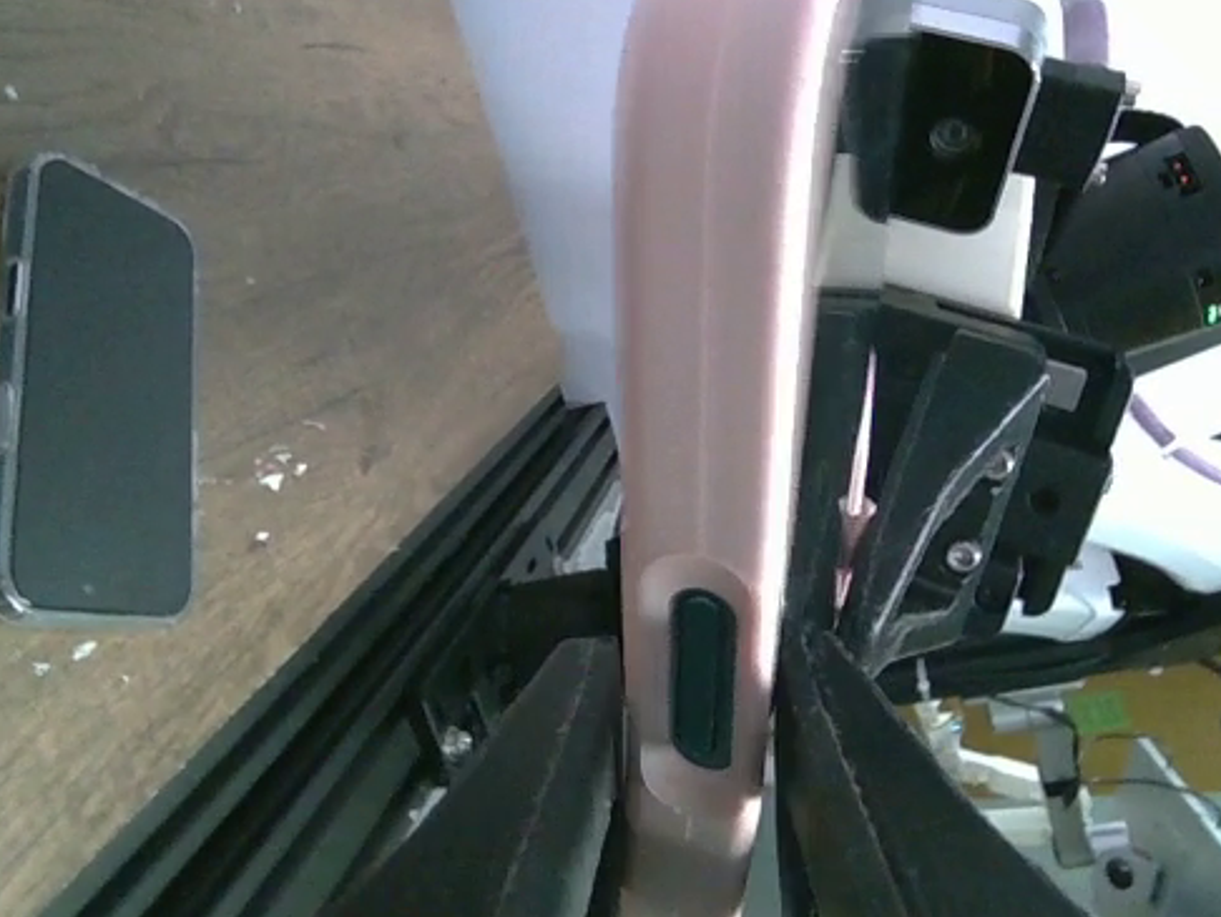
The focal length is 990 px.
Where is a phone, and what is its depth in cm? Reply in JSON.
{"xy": [86, 518], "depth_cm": 29.6}
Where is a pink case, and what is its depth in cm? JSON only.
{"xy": [739, 33], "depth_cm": 7.2}
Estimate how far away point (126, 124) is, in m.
0.368
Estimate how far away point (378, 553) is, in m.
0.465
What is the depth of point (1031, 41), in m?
0.180
